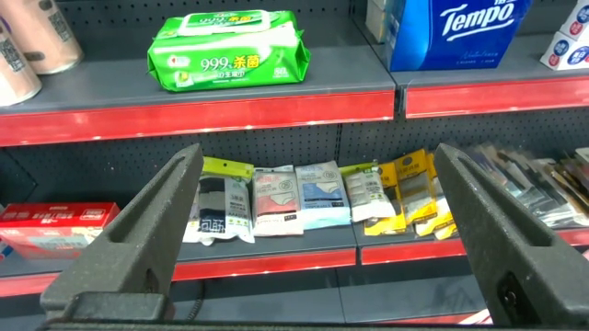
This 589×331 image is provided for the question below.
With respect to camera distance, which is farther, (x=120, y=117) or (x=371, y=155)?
(x=371, y=155)

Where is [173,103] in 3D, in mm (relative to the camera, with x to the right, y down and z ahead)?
(-152, -78, 383)

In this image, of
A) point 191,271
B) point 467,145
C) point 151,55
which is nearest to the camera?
point 151,55

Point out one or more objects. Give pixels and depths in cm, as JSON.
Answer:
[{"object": "wet wipes", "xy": [231, 47], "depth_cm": 36.5}]

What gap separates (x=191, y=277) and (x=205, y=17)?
0.552 meters

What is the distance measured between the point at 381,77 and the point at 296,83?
0.375ft

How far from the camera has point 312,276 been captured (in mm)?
1069

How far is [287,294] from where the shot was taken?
1.027 meters

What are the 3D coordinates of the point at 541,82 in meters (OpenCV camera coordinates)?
(0.340, -0.113, 0.412)

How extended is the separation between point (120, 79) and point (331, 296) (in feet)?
2.989

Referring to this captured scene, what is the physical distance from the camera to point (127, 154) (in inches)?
30.90

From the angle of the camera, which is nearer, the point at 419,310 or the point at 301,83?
the point at 301,83

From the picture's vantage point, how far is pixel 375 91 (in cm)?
39.0

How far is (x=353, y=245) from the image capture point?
70.6 centimetres

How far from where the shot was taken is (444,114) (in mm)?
411

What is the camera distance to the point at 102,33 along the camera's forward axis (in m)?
0.577

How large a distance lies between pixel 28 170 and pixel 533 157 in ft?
4.726

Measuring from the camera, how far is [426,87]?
39.6cm
